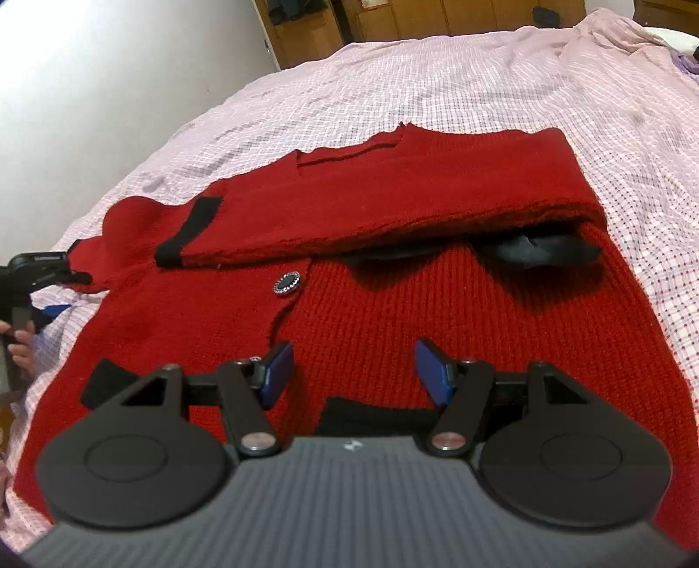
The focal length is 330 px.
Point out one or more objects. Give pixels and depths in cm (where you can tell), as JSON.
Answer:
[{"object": "black hem", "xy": [371, 415], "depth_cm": 12.7}, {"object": "round dark button", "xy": [286, 282], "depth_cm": 21.7}, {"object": "red knitted cardigan", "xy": [393, 315], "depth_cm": 17.7}, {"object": "white wall", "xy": [109, 66]}, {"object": "black cuff", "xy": [188, 232], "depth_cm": 31.5}]

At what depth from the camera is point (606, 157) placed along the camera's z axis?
0.710 feet

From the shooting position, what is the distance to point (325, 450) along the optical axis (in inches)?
2.17

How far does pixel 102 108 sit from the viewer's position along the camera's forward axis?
1375mm

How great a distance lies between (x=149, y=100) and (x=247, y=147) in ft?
6.73

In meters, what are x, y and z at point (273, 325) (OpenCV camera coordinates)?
(-0.051, 0.030, 0.193)

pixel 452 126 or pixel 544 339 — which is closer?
pixel 544 339

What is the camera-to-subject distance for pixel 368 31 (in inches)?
87.44

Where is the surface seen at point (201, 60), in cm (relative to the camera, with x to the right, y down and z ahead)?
(-130.4, -182.6, 206.0)

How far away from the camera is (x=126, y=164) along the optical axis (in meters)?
1.63

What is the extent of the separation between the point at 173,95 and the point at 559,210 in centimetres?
265.0

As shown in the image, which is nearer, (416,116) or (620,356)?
(620,356)

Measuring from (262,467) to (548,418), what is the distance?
6.1 cm

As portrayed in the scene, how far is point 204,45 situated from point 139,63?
0.74m

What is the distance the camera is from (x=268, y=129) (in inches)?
19.89

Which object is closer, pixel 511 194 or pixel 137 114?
pixel 511 194

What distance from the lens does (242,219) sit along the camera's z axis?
1.022 ft

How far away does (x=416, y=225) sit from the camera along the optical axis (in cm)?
19.8
